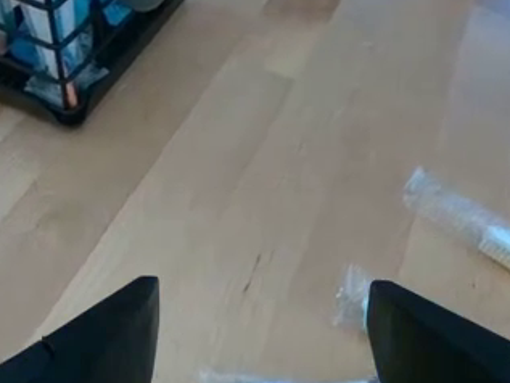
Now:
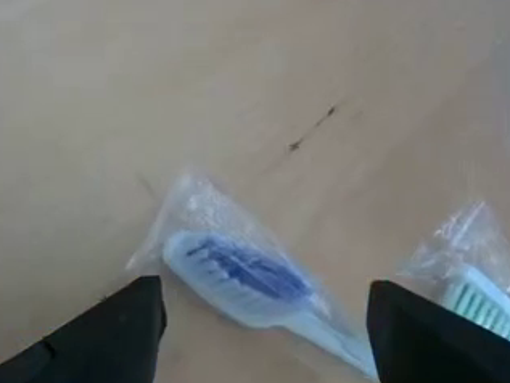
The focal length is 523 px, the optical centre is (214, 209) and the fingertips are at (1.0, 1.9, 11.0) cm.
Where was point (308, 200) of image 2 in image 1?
[264, 324]
